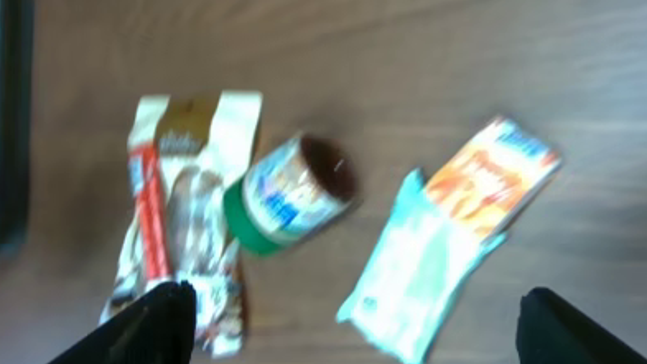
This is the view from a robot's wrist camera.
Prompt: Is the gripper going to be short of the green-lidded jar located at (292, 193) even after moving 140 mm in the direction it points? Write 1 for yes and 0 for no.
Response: 1

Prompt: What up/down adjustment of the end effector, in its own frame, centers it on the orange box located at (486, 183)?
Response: 112 mm down

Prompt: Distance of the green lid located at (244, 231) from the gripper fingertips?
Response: 320 mm

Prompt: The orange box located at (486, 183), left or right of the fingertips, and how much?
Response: 81 mm right

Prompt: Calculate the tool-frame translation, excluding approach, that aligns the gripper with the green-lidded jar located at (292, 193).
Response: 49 mm left, then 137 mm down

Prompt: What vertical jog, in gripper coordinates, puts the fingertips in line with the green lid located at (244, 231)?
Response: 173 mm down

